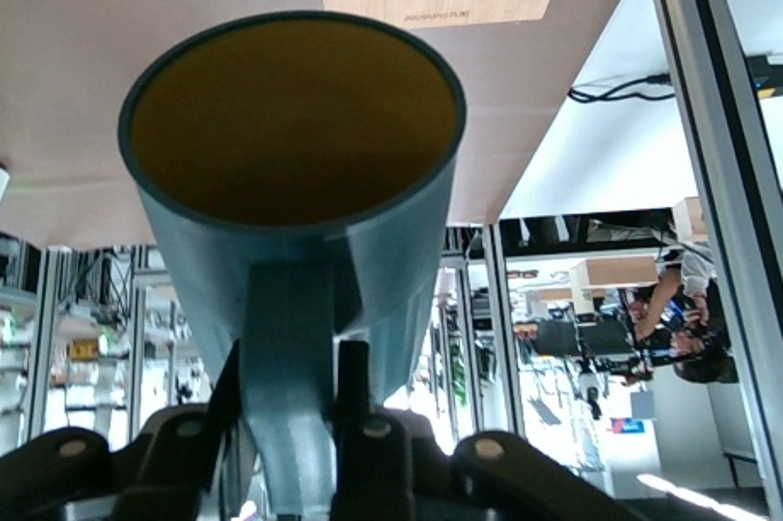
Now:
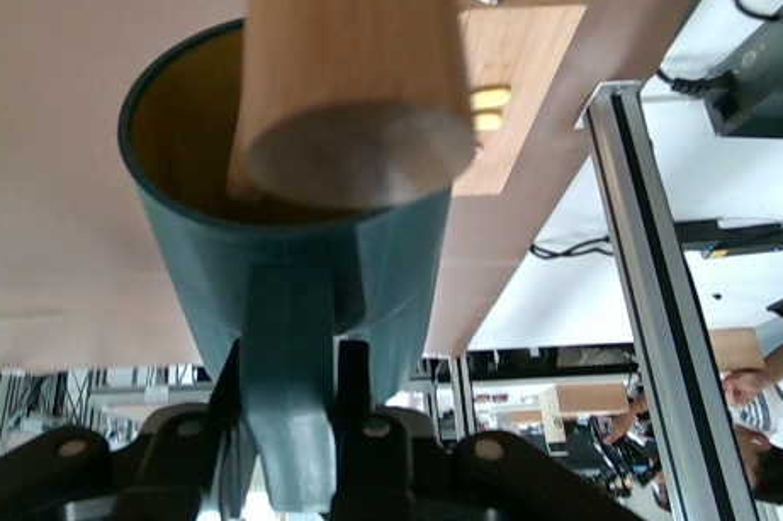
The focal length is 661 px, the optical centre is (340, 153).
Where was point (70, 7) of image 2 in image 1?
out of view
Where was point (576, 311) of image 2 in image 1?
[614, 171]
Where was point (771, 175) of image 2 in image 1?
out of view
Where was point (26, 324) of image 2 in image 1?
[69, 194]
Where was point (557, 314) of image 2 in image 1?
[595, 175]
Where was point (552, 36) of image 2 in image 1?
out of view
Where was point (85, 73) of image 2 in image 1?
out of view
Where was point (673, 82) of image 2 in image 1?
out of view
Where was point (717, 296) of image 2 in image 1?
hidden
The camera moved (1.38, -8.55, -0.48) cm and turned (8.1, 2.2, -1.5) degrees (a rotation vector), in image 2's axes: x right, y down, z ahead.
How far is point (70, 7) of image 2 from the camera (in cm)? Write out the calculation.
Same point in image 1: out of view, so can't triangulate
Depth ≈ 47.2 cm
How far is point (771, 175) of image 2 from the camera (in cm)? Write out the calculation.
Same point in image 1: out of view, so can't triangulate
Depth ≈ 79.6 cm
